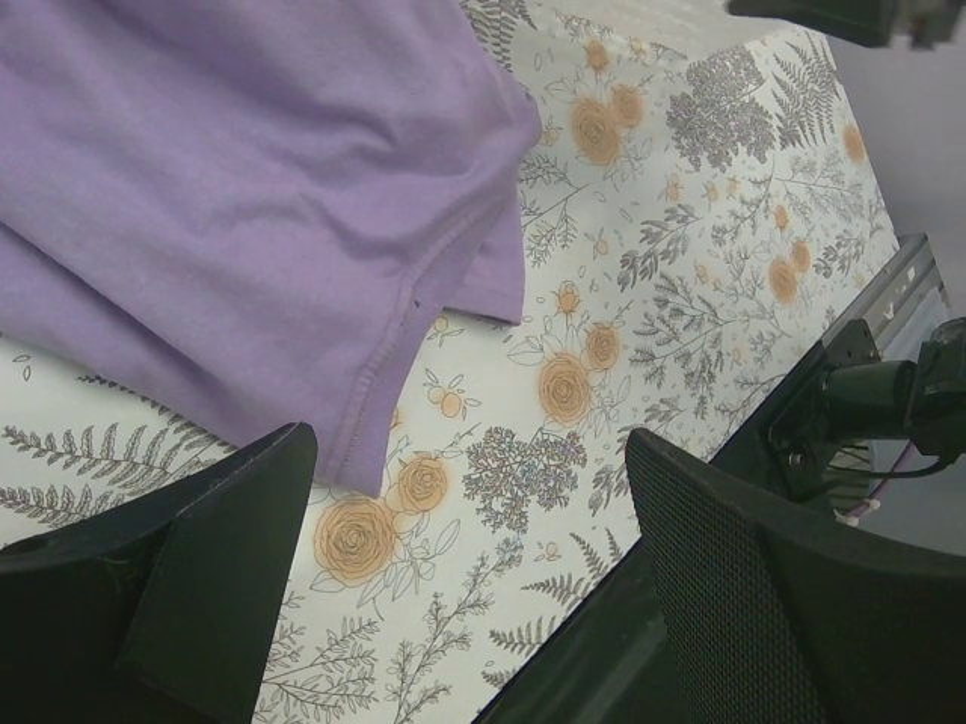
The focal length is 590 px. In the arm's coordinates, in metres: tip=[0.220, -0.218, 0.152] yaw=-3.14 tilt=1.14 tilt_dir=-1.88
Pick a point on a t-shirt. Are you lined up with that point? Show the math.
T-shirt: at (252, 189)
Spot straight below the gripper: (323, 448)
Error right in the image ≈ -0.035 m
Error up in the image ≈ 0.098 m
Image right, in the arm's axes = (cos(yaw), sin(yaw)) = (cos(-3.14), sin(-3.14)) = (-1.000, -0.002)
Image up, in the arm's axes = (-sin(yaw), cos(yaw)) = (0.002, -1.000)
Move = error right × image right + error up × image up = -0.035 × (-1.000, -0.002) + 0.098 × (0.002, -1.000) = (0.035, -0.098) m
Target = tip + move = (0.220, -0.218) + (0.035, -0.098) = (0.255, -0.316) m
Length of the move = √(0.035² + (-0.098)²) = 0.104 m
Lined up (within 0.02 m)? 0.104 ≥ 0.02, so no
